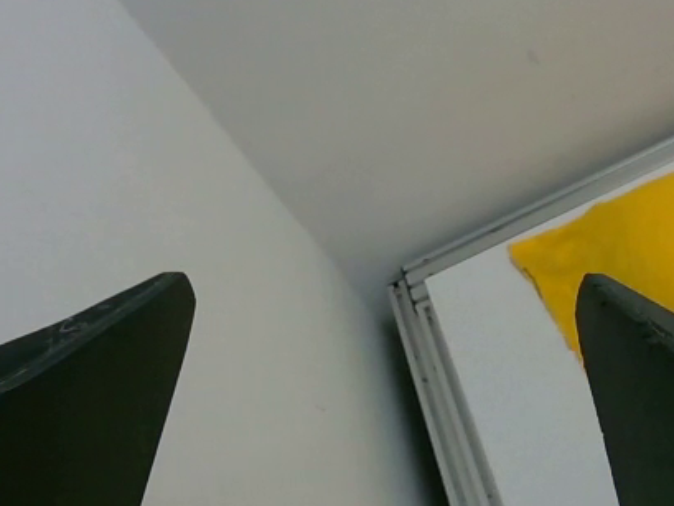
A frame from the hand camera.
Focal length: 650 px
How far does the spot at <22, 163> lie from the point of view of this shot in cm? Format: JSON
Answer:
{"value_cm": 41.3}
What distance separates the spot at <549, 79> from the camera in cm? Format: JSON
Answer:
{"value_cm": 79.2}
What depth would a depth sensor at the camera report for the spot at <221, 175> in cm? Format: JSON
Answer:
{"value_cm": 70.5}
Is the spot at <646, 309> more distant from the camera than 30cm? Format: JSON
Answer:
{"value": false}
What's the distance to the spot at <55, 444> from the camera position in cm? Format: JSON
Answer:
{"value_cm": 10.0}
please estimate depth for the spot at <104, 254>
Use cm. Format: JSON
Answer:
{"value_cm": 44.8}
